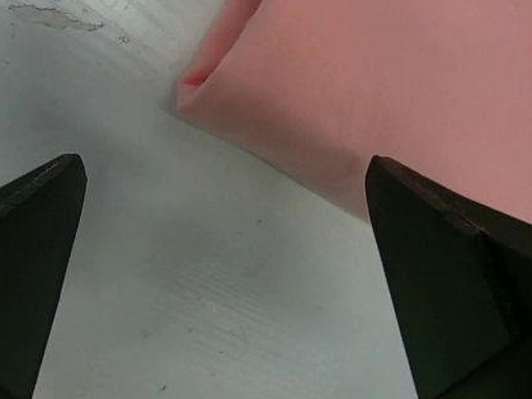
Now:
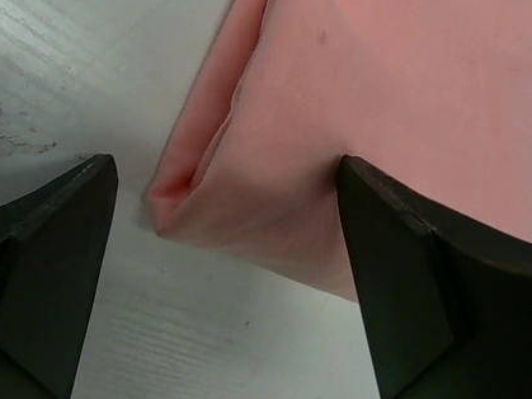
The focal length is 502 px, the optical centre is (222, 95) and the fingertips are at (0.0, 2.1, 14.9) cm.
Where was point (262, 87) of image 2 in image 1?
[284, 2]
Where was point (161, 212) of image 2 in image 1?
[181, 98]
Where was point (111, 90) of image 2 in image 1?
out of view
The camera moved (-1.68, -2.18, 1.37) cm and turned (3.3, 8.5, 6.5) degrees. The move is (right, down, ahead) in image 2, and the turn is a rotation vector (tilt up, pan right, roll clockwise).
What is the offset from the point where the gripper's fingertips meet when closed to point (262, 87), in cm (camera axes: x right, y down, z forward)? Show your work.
In image 1: (284, 2)
Lens distortion: small
With the camera's turn undone = (284, 2) rotated by (-3.3, -8.5, -6.5) degrees = (200, 30)
Parallax in x = 200 − 262 = -62 px
Pixels from centre = 200 − 222 = -22 px
Depth = (focal length × move right − pixels from centre × move ahead) ÷ parallax = (502 × (-1.68) − (-22) × 1.37) ÷ (-62) = (-843.36 − (-30.14)) ÷ (-62) = -813.22 ÷ (-62) = 13.1 cm
Right of the camera = (x − centre x) × depth ÷ focal length = (262 − 222) × 13.1 ÷ 502 = 1.0 cm
Down from the camera = (y − centre y) × depth ÷ focal length = (87 − 95) × 13.1 ÷ 502 = -0.2 cm
Offset = (right, down, depth) − fingertips = (1.0, -0.2, 13.1) − (0.0, 2.1, 14.9) = (1.0, -2.3, -1.8) cm
Between the fingers? no
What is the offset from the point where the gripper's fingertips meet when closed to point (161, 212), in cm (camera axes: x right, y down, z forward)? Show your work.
In image 1: (181, 98)
Lens distortion: small
With the camera's turn undone = (181, 98) rotated by (-3.3, -8.5, -6.5) degrees = (107, 136)
Parallax in y = 136 − 212 = -76 px
Pixels from centre = 136 − 95 = 41 px
Depth = (focal length × move down − pixels from centre × move ahead) ÷ parallax = (502 × (-2.18) − 41 × 1.37) ÷ (-76) = (-1094.36 − 56.17) ÷ (-76) = -1150.53 ÷ (-76) = 15.1 cm
Right of the camera = (x − centre x) × depth ÷ focal length = (161 − 222) × 15.1 ÷ 502 = -1.8 cm
Down from the camera = (y − centre y) × depth ÷ focal length = (212 − 95) × 15.1 ÷ 502 = 3.5 cm
Offset = (right, down, depth) − fingertips = (-1.8, 3.5, 15.1) − (0.0, 2.1, 14.9) = (-1.8, 1.4, 0.2) cm
Between the fingers? maybe
